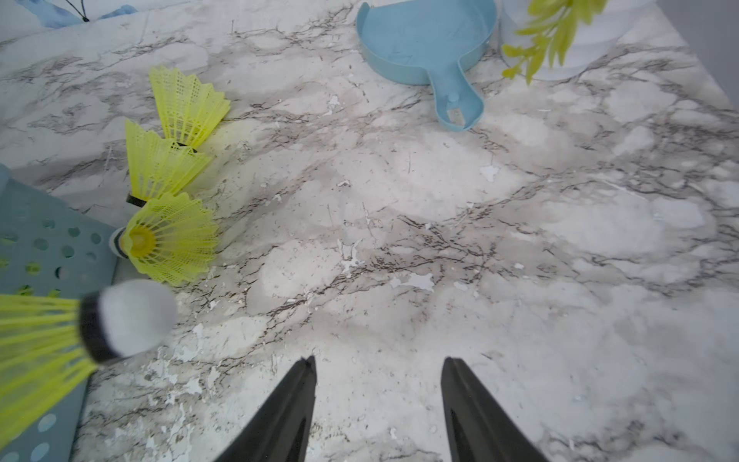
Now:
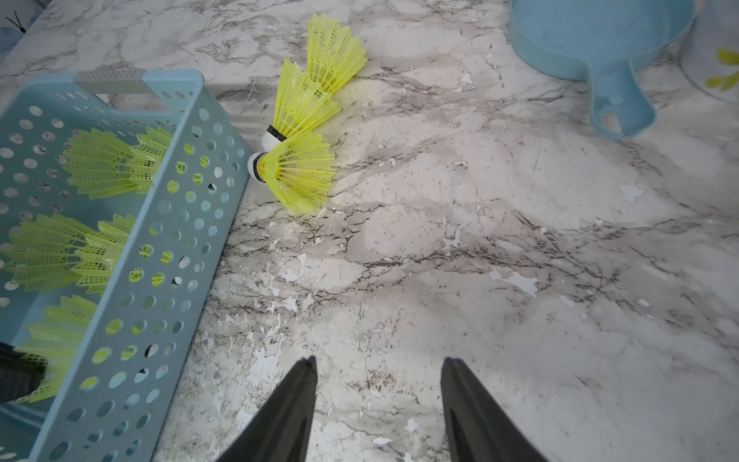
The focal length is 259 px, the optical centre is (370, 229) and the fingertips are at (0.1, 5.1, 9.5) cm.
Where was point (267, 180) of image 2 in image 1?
[133, 255]
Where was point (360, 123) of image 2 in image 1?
[238, 166]
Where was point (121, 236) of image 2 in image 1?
out of view
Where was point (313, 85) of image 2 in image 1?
[164, 142]
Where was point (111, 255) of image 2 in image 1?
out of view
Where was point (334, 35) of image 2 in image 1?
[181, 86]
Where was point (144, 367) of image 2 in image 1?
out of view
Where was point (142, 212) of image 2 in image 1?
out of view
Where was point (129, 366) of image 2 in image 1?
out of view
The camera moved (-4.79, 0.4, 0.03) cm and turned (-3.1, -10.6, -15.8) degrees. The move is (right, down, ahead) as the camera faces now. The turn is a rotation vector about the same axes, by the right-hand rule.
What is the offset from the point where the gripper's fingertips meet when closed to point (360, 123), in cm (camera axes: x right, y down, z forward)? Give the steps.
In image 1: (238, 166)
Lens distortion: small
Corrected for the turn = (238, 166) rotated by (3.1, 10.6, 15.8) degrees = (314, 130)
Disparity in x = 314 - 360 = -46 px
Pixels from centre = 314 - 370 = -56 px
Depth = (focal length * move right - pixels from centre * move ahead) / disparity = (259 * (-4.79) - (-56) * 0.03) / (-46) = (-1240.61 - (-1.68)) / (-46) = -1238.93 / (-46) = 26.9 cm
Right of the camera: about -1.1 cm
Down from the camera: about -10.3 cm
Offset = (right, down, depth) - fingertips = (-1.1, -10.3, 26.9) - (0.1, 5.1, 9.5) = (-1.2, -15.4, 17.4) cm
Between the fingers? no
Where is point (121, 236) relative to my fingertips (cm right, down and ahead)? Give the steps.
In image 1: out of view, so can't triangulate
Estimated depth: about 22.9 cm
Right of the camera: about -22.2 cm
Down from the camera: about 0.6 cm
Offset = (right, down, depth) - fingertips = (-22.2, 0.6, 22.9) - (0.1, 5.1, 9.5) = (-22.3, -4.5, 13.4) cm
Between the fingers? no
